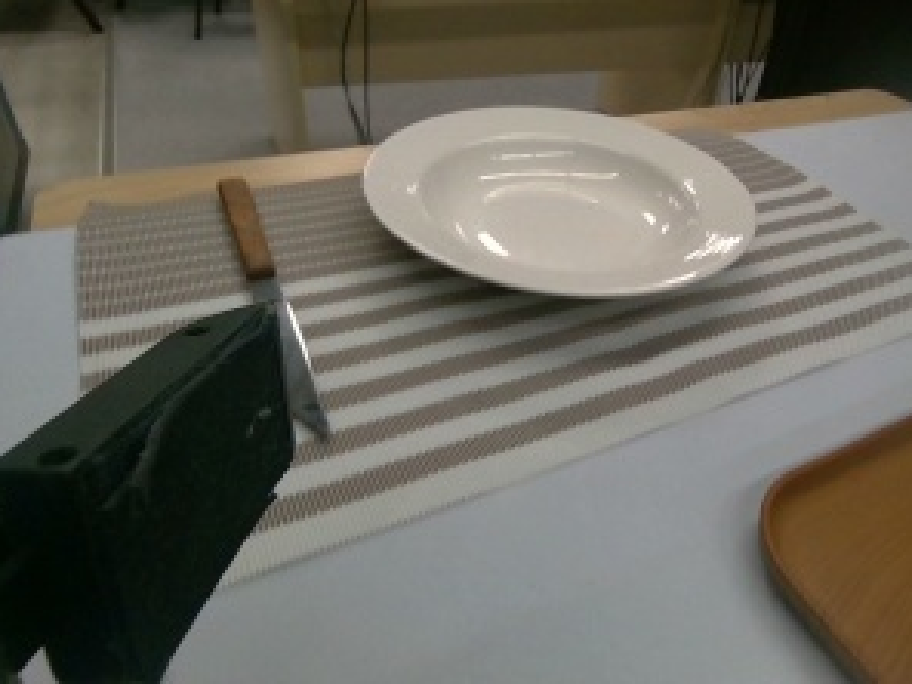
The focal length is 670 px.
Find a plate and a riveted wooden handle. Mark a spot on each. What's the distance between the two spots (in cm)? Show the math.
Plate: at (556, 198), depth ≈ 40.4 cm
Riveted wooden handle: at (232, 186), depth ≈ 37.0 cm
Difference across the image ≈ 18.0 cm
Depth difference = 40.4 − 37.0 = 3.4 cm
Total distance = √(difference across the image² + depth difference²) = √(18.0² + 3.4²) = 18.3 cm
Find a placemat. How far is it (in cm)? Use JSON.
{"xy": [488, 380], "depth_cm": 28.4}
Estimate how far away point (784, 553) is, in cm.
22.6
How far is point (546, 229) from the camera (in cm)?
37.6
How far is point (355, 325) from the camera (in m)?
0.303
